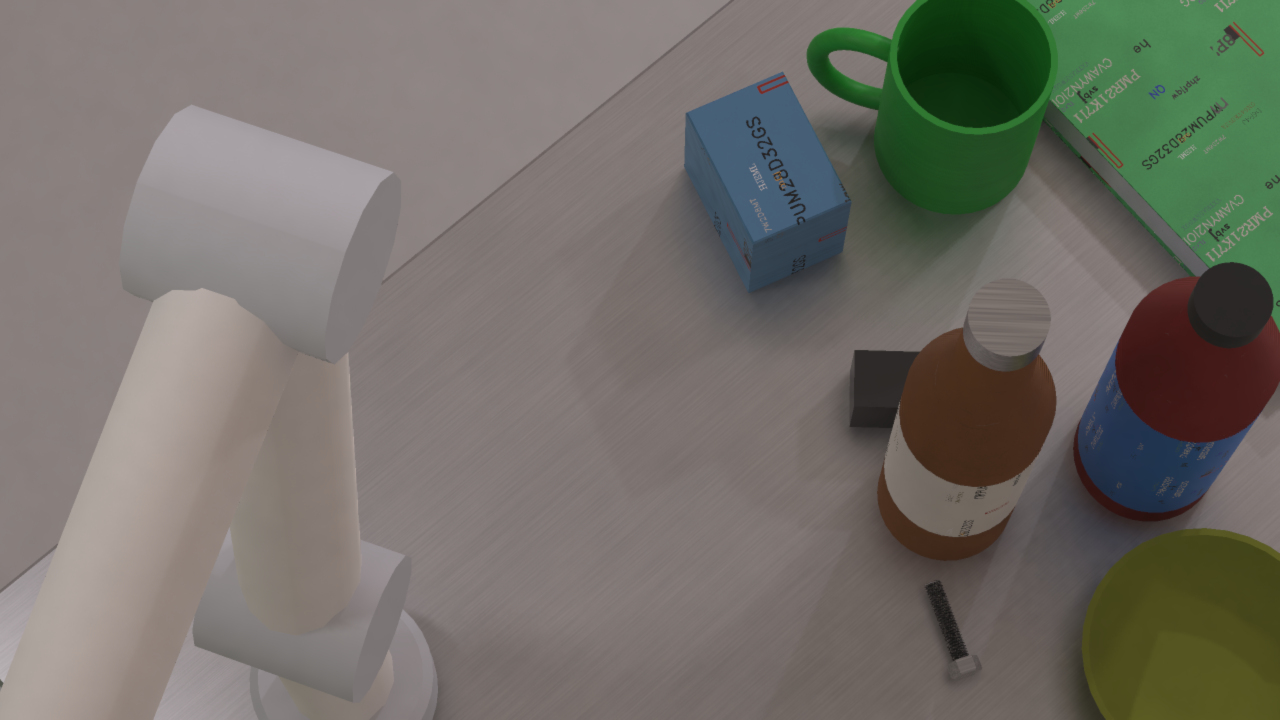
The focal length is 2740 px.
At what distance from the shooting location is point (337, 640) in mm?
997

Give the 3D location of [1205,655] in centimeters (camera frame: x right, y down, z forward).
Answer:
(24.4, 12.7, 118.2)

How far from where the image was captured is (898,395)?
1194mm

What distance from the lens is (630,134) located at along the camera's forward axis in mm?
1267

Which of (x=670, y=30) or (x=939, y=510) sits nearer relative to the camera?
(x=939, y=510)

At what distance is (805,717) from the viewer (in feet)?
3.864

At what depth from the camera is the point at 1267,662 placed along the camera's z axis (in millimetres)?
1180

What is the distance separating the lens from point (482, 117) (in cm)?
222.4

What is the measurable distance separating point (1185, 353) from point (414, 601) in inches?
14.00

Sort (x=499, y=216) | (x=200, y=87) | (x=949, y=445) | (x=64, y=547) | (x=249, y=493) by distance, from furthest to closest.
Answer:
(x=200, y=87)
(x=499, y=216)
(x=949, y=445)
(x=249, y=493)
(x=64, y=547)

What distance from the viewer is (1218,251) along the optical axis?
122.2cm

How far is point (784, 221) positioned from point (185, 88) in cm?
114.6

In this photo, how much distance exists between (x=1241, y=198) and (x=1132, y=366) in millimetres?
183

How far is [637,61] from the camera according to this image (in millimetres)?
2240

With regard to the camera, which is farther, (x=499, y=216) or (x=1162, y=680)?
(x=499, y=216)

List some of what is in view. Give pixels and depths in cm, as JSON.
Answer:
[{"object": "mug", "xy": [956, 85], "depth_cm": 127.0}, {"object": "block", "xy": [877, 386], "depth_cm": 119.5}]

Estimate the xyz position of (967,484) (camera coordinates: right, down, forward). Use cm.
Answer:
(13.0, 4.9, 108.9)

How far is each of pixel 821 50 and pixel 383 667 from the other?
0.334 meters
